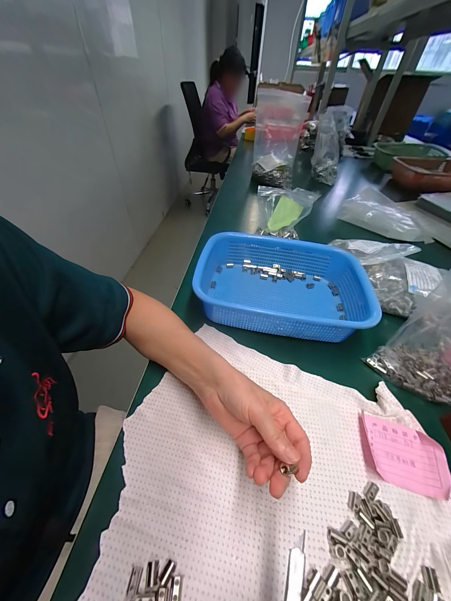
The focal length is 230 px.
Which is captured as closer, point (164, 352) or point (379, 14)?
point (164, 352)

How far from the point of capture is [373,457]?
10.33 inches

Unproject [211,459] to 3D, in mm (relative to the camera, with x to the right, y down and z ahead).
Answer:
(-16, 177, 254)

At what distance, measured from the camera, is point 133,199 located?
7.984 feet

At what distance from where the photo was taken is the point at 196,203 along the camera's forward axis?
8.145ft

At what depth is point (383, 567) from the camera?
20.0 centimetres

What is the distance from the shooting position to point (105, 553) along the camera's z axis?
200mm

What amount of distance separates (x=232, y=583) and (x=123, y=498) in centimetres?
12.0

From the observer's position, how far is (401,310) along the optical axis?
0.41 metres

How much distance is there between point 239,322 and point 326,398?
0.529 feet

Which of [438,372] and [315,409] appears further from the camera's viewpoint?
[438,372]

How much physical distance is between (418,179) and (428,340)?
0.83 meters

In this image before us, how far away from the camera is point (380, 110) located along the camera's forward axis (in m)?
1.45

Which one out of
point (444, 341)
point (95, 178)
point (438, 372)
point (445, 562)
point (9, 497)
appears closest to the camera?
point (9, 497)

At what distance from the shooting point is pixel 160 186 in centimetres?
246.1

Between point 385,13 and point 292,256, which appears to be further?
point 385,13

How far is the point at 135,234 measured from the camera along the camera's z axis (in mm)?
2496

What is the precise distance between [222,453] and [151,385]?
122 mm

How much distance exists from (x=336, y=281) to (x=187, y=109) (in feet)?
7.82

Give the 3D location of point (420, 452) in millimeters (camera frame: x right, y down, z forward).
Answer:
(225, 176, 262)

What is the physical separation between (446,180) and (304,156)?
715 millimetres

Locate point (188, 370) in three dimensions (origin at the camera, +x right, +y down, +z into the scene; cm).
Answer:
(-4.4, 8.4, 27.3)

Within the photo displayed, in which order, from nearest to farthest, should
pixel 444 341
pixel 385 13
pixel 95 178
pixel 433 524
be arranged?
pixel 433 524
pixel 444 341
pixel 385 13
pixel 95 178
